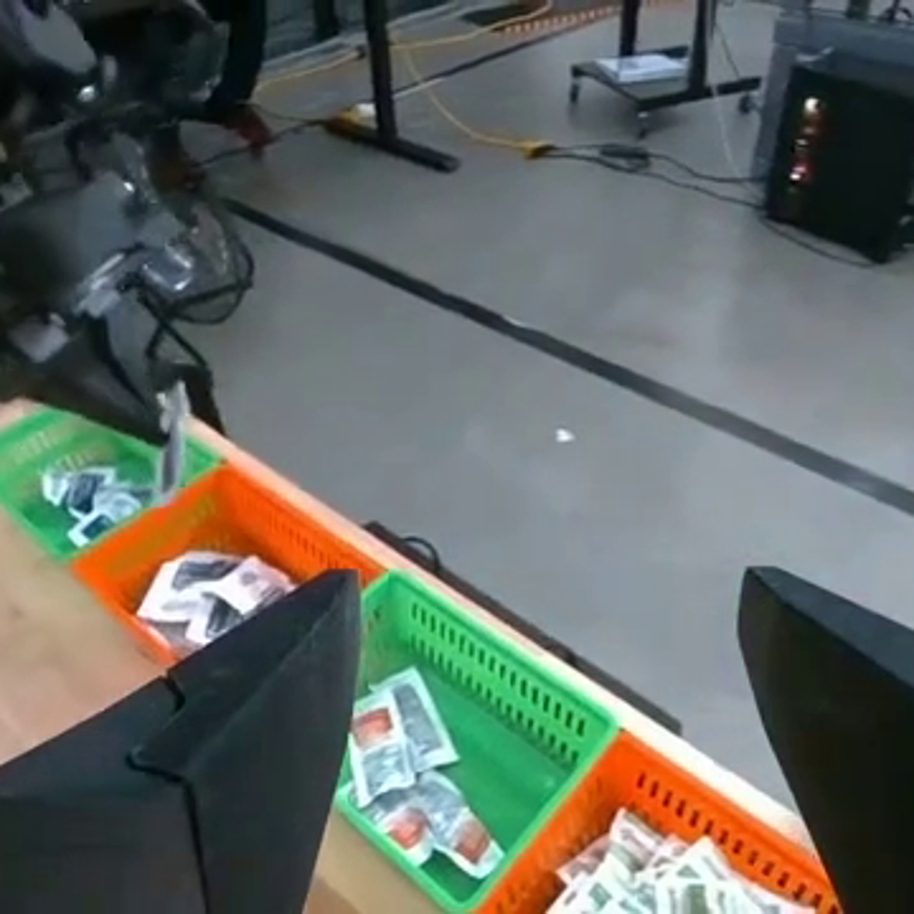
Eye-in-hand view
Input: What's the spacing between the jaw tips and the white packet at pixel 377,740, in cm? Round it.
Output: Approximately 35 centimeters
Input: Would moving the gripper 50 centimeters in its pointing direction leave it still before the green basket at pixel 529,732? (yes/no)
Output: No
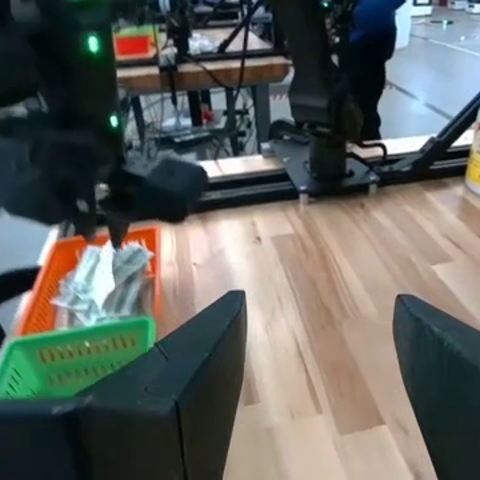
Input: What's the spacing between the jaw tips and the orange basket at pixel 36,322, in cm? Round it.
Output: Approximately 34 centimeters
